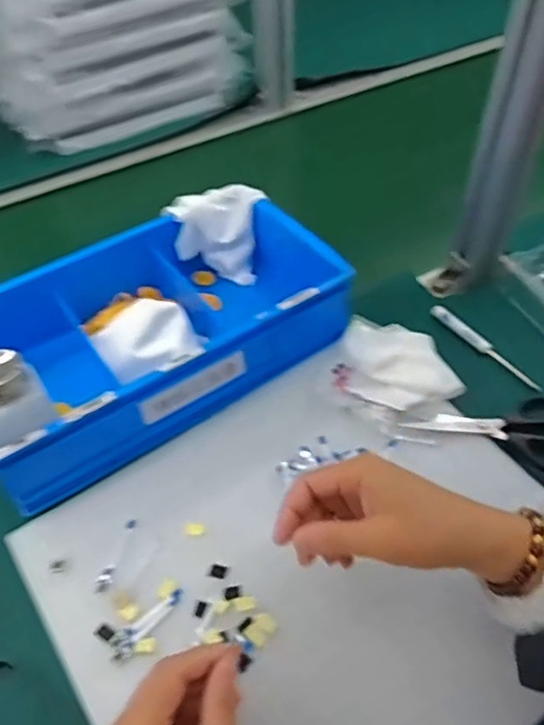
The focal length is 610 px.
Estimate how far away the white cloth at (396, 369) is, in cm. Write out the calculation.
Edge pixels: (342, 350), (465, 388)
Physical span ≈ 12.3 cm
Apparent span = sqrt((465 - 342)^2 + (388 - 350)^2) = 129 px
Depth = focal length * physical span / apparent span = 610 * 12.3 / 129 = 58.2 cm
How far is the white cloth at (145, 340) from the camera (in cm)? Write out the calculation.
Edge pixels: (97, 353), (188, 316)
Physical span ≈ 9.2 cm
Apparent span = sqrt((188 - 97)^2 + (353 - 316)^2) = 98 px
Depth = focal length * physical span / apparent span = 610 * 9.2 / 98 = 57.3 cm
